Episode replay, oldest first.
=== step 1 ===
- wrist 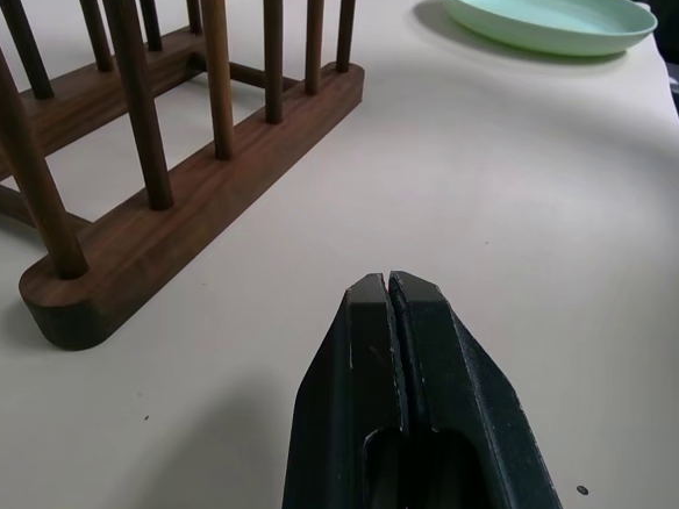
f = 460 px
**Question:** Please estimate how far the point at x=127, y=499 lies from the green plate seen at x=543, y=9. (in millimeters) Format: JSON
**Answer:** {"estimate_mm": 526}

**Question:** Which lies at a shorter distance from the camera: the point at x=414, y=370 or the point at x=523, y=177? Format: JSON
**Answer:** {"estimate": "point at x=414, y=370"}

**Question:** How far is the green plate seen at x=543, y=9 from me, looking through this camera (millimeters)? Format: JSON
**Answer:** {"estimate_mm": 451}

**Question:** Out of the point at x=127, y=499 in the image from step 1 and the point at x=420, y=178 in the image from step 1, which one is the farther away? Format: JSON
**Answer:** {"estimate": "point at x=420, y=178 in the image from step 1"}

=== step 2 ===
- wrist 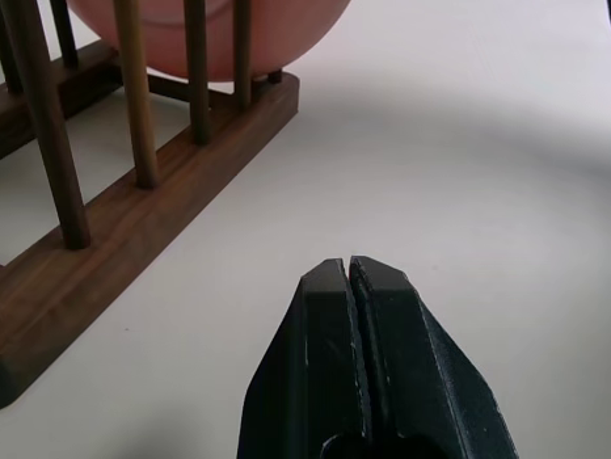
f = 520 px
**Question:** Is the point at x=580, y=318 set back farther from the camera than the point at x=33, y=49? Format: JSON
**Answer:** {"estimate": true}

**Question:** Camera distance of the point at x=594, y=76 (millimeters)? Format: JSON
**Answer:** {"estimate_mm": 375}

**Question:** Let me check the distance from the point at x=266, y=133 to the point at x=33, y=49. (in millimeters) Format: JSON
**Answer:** {"estimate_mm": 136}

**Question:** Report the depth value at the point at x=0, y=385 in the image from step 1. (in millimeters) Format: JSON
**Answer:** {"estimate_mm": 125}

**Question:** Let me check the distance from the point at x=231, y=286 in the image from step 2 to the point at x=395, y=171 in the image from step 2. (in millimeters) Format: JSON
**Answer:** {"estimate_mm": 108}

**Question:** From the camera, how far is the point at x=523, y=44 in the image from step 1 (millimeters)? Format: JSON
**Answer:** {"estimate_mm": 361}

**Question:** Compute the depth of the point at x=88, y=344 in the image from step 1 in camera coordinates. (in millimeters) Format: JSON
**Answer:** {"estimate_mm": 134}

